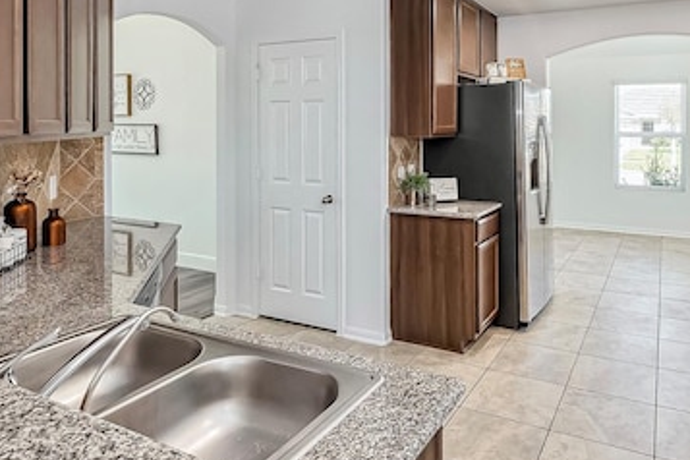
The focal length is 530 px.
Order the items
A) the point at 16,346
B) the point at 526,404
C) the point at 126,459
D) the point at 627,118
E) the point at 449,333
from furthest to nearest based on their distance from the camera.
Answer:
the point at 627,118 → the point at 449,333 → the point at 526,404 → the point at 16,346 → the point at 126,459

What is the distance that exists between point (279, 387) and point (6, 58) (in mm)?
1100

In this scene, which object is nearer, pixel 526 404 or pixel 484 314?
pixel 526 404

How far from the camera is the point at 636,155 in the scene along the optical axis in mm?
6541

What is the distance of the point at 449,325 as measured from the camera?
11.3ft

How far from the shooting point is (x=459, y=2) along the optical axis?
142 inches

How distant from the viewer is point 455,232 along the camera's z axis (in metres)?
3.36

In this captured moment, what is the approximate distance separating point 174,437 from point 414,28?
2.80 m

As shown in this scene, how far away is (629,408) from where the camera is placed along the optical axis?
104 inches

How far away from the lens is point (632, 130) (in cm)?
649

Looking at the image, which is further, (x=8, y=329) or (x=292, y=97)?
(x=292, y=97)

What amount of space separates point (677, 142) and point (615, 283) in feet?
9.37

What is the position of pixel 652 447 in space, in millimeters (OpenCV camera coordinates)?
(1382, 968, 2331)

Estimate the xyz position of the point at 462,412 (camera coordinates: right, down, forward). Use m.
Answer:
(0.61, 0.91, 2.76)

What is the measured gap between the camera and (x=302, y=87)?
12.4ft

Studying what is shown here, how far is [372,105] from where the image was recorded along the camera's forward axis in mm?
3506

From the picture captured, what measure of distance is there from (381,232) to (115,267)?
1.75 metres

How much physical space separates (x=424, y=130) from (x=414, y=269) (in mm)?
926

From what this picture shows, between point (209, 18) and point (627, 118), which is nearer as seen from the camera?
point (209, 18)

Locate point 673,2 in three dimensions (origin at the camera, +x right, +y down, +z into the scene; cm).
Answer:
(248, -171, 350)

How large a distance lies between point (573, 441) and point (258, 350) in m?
1.76

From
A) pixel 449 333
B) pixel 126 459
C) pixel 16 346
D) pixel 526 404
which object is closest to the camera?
pixel 126 459

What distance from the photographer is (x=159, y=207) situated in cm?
603
